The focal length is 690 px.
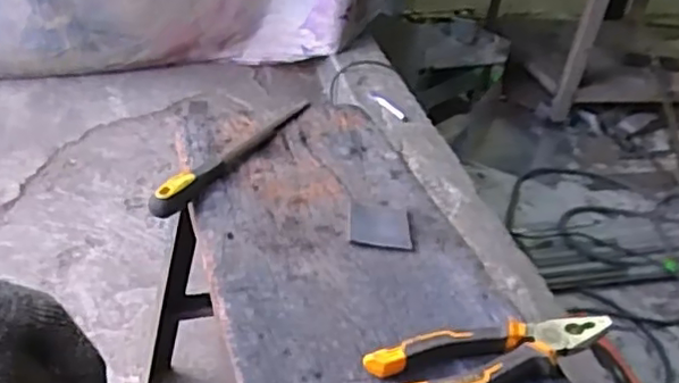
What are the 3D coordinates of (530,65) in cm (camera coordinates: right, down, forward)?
(63.9, -43.3, 247.8)

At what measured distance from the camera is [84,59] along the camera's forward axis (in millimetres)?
1676

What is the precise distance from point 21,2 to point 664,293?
5.353ft

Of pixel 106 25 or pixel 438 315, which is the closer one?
pixel 438 315

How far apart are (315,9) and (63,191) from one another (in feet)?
2.617

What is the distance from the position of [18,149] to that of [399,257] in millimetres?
1169

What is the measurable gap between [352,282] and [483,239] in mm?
626

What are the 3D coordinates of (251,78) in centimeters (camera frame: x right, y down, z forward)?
(-24.1, -30.8, 186.7)

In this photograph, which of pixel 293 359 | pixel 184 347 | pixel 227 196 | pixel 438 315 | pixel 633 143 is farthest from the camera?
pixel 633 143

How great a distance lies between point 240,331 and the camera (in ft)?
1.815

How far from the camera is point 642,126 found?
2.398 metres

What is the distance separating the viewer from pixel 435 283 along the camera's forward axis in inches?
24.91

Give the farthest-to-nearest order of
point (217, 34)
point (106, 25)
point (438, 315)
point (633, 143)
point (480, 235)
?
point (633, 143)
point (217, 34)
point (106, 25)
point (480, 235)
point (438, 315)

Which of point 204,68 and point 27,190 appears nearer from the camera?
point 27,190

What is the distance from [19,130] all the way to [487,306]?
1.300 meters

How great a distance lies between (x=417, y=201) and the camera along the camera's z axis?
0.737 metres

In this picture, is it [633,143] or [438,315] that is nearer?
[438,315]

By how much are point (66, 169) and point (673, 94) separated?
77.22 inches

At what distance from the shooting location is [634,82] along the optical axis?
2408 mm

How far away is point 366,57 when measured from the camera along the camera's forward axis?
172.9cm

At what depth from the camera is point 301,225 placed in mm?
679

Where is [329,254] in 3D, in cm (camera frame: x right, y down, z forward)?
(-1.1, 5.7, 64.9)

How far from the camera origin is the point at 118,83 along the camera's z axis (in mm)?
1718
